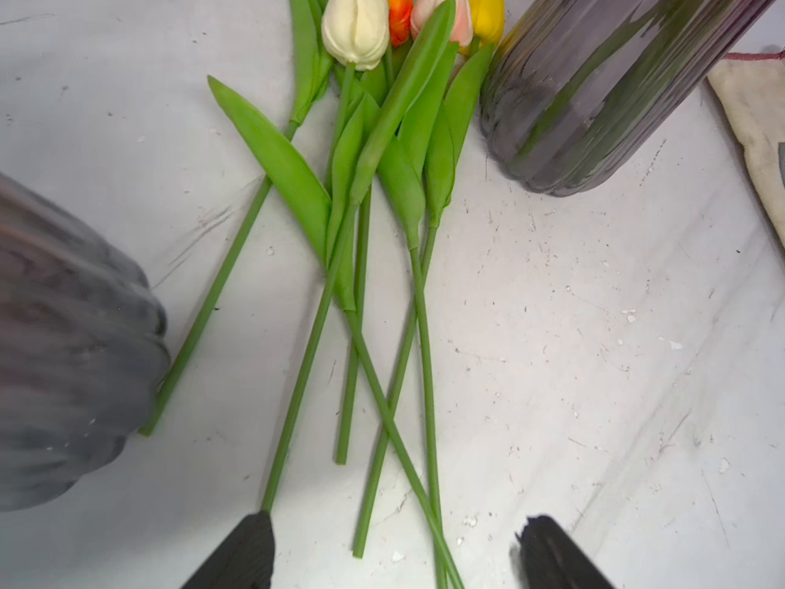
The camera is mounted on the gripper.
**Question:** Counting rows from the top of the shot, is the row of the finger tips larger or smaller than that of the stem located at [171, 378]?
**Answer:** The row number is larger for the finger tips.

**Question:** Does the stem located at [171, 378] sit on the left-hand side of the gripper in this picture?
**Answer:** Yes.

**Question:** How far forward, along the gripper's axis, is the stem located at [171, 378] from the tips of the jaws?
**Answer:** About 8.8 centimeters, forward only.

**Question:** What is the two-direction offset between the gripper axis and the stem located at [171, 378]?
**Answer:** It's 10.6 centimeters to the left and 2.1 centimeters down.

